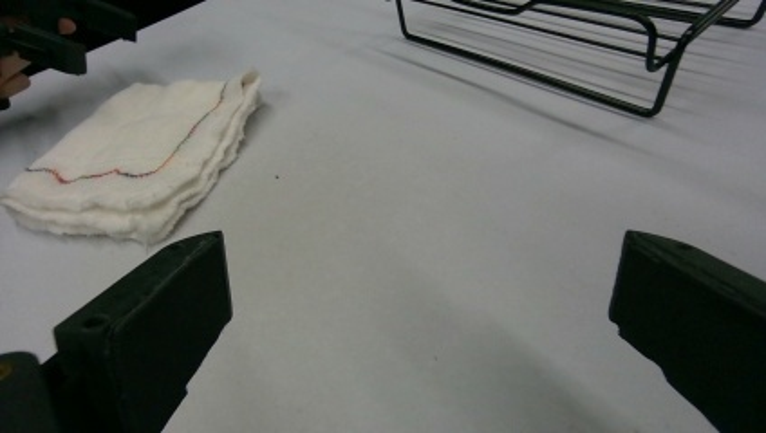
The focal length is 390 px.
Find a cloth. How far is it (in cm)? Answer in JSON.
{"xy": [130, 168], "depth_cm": 24.2}
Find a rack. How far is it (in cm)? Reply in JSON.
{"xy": [636, 31], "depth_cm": 25.5}
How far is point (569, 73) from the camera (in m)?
0.241
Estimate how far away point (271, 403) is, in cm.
14.3
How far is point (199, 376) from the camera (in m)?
0.156
